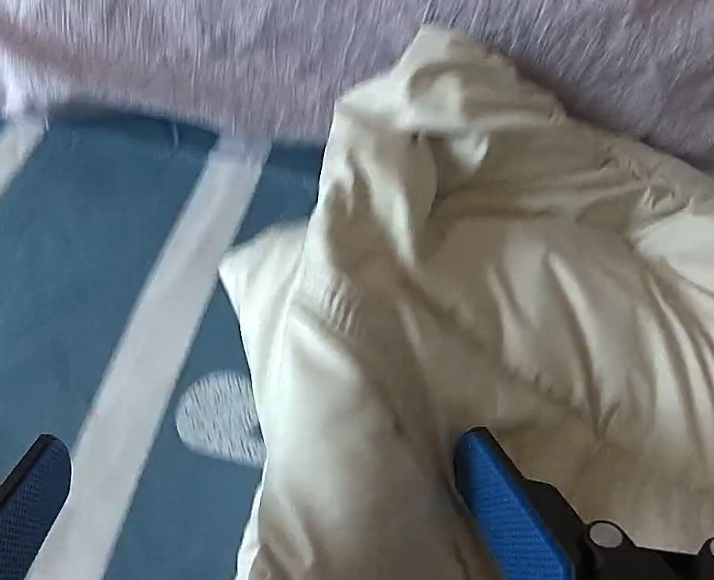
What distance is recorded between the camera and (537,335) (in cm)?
12.7

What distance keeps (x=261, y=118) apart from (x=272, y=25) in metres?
0.047

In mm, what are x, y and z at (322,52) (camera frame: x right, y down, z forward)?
(-12, -104, 196)

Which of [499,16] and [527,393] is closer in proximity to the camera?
[527,393]

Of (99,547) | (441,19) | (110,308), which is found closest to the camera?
(99,547)

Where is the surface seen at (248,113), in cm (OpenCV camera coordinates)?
(-4.9, -8.4, 21.5)

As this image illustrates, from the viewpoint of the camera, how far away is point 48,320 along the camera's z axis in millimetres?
140

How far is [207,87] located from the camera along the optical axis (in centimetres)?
20.6

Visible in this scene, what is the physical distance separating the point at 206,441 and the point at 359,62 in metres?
0.167

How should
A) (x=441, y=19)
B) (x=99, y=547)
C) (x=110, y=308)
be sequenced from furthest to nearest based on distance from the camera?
(x=441, y=19) → (x=110, y=308) → (x=99, y=547)

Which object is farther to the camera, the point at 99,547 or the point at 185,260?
the point at 185,260

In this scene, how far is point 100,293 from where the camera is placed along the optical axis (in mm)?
149

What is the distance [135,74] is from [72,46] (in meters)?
0.035

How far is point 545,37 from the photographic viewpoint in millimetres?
183

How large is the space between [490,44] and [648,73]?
0.084m

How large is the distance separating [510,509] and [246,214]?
136 mm

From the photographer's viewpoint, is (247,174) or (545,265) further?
(247,174)

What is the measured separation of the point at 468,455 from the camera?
0.103 m

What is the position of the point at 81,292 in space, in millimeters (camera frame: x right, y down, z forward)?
(-93, 0, 147)

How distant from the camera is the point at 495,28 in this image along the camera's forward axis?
182 millimetres

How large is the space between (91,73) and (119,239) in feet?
0.330

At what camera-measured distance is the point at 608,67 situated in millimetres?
189

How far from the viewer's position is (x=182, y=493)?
0.415 ft
